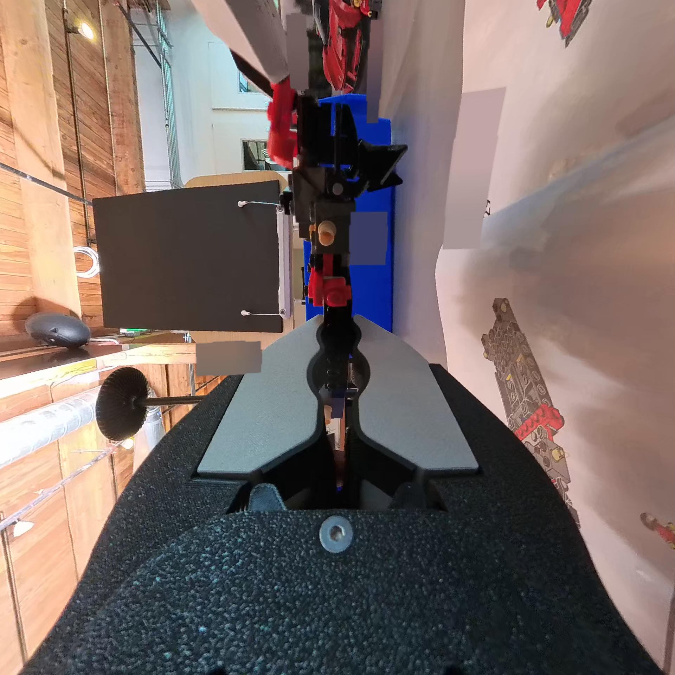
Input: For my depth test, please say which of the model near 330,233 and the spot at 516,225 is the farther object. Answer in JSON.
Output: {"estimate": "spot at 516,225"}
Input: How far does the camera sit from the spot at 649,609 (m)? Answer in JSON.
Output: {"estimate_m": 0.072}
Input: Where along the depth axis is the spot at 564,84, counting from the camera (m)? Answer in JSON.
Output: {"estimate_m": 0.096}
Input: i need the depth for the spot at 181,193
Answer in m. Answer in JSON.
Output: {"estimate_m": 0.572}
Input: If I'm looking through this camera, how far away is the spot at 673,107 (m)? Answer in JSON.
Output: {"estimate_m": 0.066}
Input: Give me the depth of the spot at 628,472. Answer in m. Answer in JSON.
Output: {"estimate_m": 0.076}
Input: In this picture, how far from the camera is the spot at 179,107 (m)? Answer in JSON.
Output: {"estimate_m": 4.097}
